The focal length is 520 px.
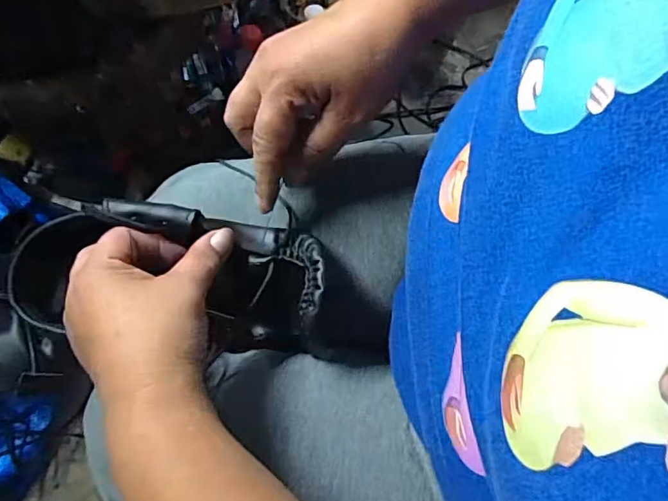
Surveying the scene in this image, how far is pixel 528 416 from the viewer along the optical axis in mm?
141

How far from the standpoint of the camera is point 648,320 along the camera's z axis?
0.397ft

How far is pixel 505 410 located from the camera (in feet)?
0.495

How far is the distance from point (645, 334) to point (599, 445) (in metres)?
0.028

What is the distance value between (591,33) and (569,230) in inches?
2.27

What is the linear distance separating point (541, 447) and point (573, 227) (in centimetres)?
6.1

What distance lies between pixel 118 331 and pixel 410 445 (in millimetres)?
173

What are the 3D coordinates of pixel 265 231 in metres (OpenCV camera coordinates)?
(-0.044, -0.012, 0.330)

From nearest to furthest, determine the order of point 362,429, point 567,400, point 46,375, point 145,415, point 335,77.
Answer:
point 567,400
point 145,415
point 335,77
point 362,429
point 46,375

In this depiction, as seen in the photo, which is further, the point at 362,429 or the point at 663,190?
the point at 362,429

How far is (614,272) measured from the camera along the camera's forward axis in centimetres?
13.3

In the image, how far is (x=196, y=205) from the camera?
0.351 meters

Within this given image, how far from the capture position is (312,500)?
28.4cm

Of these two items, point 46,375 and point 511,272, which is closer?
point 511,272

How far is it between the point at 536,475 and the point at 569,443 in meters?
0.014

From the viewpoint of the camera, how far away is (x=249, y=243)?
0.322m

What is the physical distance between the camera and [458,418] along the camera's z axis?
0.206m

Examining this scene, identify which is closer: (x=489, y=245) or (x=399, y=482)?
(x=489, y=245)

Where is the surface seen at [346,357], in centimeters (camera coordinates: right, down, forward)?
(0.8, 7.3, 35.1)

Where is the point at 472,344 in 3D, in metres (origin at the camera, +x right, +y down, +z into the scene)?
(0.047, 0.032, 0.176)

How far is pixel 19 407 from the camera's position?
0.644 m

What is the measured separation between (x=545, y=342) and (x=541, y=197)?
0.146ft

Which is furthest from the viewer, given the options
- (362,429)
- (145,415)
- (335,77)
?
(362,429)
